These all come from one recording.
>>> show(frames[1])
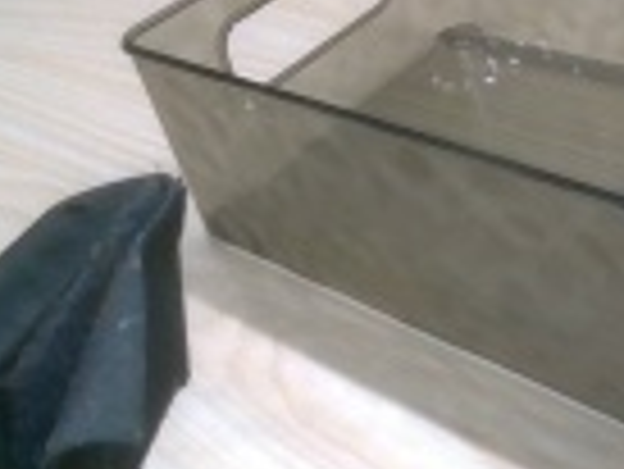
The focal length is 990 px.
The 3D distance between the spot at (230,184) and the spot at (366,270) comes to 5.5 centimeters.
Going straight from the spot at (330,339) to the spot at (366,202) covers 5.3 centimeters.
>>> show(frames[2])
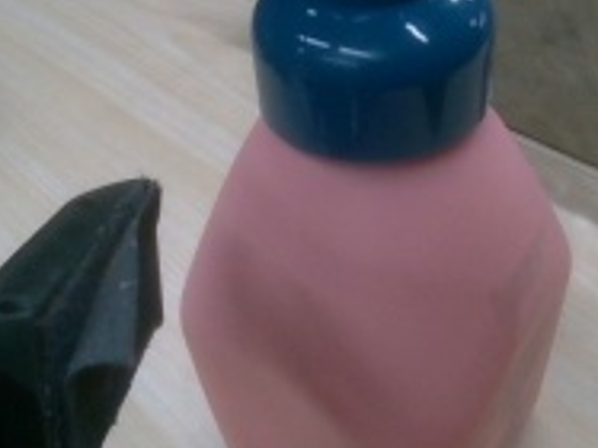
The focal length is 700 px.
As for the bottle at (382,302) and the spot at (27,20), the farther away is the spot at (27,20).
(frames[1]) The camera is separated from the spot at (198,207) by 34.3 centimeters.
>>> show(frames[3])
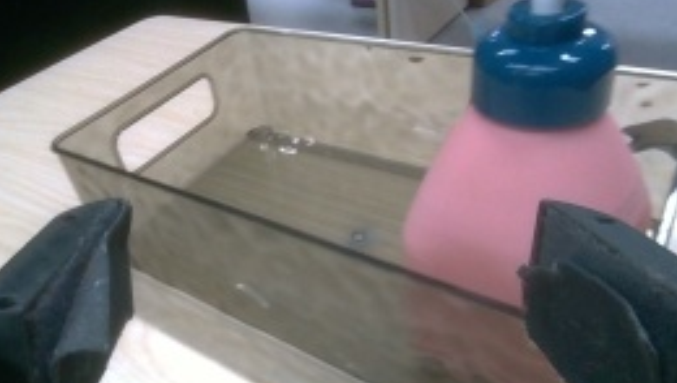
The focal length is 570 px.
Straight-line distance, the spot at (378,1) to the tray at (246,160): 147.4 centimeters.
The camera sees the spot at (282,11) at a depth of 243.8 centimeters.
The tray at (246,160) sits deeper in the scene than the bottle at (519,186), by 21.2 centimeters.
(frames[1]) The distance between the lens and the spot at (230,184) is 31.2 centimeters.
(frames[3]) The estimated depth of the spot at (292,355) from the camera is 25.0 centimeters.
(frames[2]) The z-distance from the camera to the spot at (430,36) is 9.4 centimeters.
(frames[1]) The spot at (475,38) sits 40.1 centimeters from the camera.
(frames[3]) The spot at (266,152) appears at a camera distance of 38.2 centimeters.
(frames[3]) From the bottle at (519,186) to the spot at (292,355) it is 13.4 centimeters.
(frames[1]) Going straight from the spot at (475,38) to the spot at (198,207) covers 14.0 centimeters.
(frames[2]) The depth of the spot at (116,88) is 32.4 centimeters.
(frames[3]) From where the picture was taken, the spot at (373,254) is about 29.6 centimeters away.
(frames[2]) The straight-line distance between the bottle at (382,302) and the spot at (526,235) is 2.9 centimeters.
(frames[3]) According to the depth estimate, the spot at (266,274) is 22.5 centimeters from the camera.
